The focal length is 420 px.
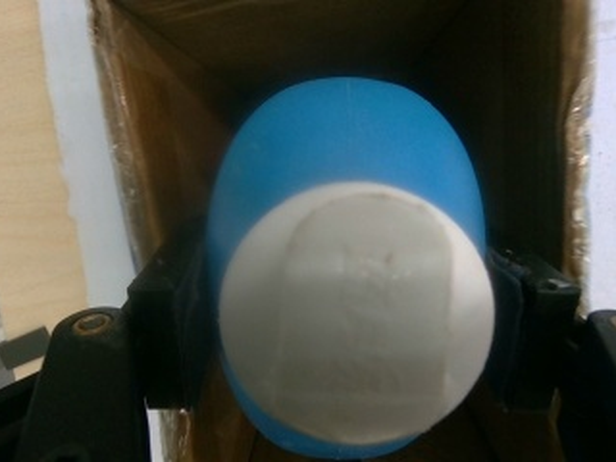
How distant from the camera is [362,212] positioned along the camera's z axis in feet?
0.212

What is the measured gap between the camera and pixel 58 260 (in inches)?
11.22

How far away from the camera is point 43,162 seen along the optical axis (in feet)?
0.898

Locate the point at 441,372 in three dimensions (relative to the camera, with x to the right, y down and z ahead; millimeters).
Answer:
(21, 22, 66)

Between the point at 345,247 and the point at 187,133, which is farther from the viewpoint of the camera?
the point at 187,133

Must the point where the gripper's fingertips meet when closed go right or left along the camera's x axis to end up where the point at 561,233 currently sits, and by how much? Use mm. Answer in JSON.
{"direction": "right", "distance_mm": 43}

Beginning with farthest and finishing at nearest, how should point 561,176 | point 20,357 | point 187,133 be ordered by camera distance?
point 20,357, point 187,133, point 561,176

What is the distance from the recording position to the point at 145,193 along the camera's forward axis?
98 millimetres

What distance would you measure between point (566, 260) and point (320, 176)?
0.045 meters

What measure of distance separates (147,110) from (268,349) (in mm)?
69

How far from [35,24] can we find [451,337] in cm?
31.5

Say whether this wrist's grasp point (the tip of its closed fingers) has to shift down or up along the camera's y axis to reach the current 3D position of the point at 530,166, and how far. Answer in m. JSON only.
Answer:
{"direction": "up", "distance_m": 0.023}

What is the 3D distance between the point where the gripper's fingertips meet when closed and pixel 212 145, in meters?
0.061

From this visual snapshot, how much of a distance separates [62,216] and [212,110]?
0.187m

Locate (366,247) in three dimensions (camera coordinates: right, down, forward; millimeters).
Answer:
(9, 2, 64)

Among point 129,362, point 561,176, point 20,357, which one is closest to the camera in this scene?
point 129,362

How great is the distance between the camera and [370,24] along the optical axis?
13.2cm

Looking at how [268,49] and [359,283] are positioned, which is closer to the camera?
[359,283]

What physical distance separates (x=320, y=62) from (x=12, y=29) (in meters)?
0.231

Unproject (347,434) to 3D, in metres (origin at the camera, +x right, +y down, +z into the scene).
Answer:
(0.006, 0.033, 0.067)

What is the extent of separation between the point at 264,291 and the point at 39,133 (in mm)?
278

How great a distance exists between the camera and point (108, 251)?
271 millimetres

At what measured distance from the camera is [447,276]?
6.5cm

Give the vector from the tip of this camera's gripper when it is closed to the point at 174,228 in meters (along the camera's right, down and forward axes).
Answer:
(-0.035, -0.008, -0.023)

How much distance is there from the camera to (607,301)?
25.2cm

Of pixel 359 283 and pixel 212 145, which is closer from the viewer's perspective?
pixel 359 283

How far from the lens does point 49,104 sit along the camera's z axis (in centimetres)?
26.7
